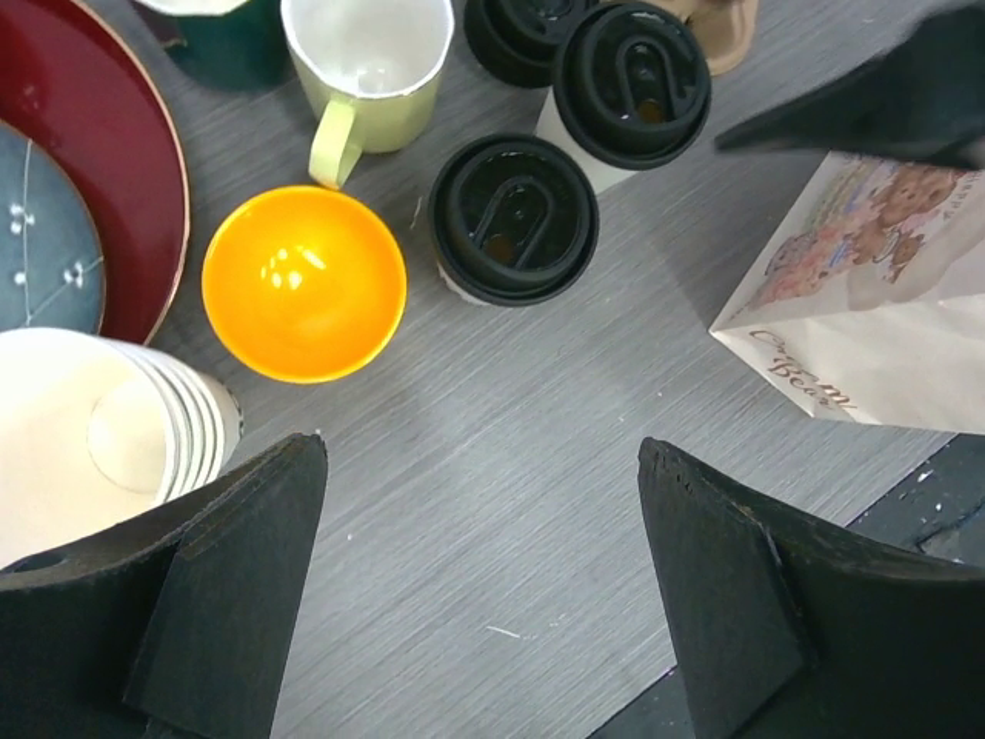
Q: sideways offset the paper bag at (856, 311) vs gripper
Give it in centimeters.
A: Right 19.1 centimeters
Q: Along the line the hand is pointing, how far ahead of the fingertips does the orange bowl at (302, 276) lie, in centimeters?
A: 20.2 centimeters
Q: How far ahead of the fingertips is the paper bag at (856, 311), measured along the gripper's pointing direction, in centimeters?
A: 13.8 centimeters
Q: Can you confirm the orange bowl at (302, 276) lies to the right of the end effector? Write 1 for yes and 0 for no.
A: 0
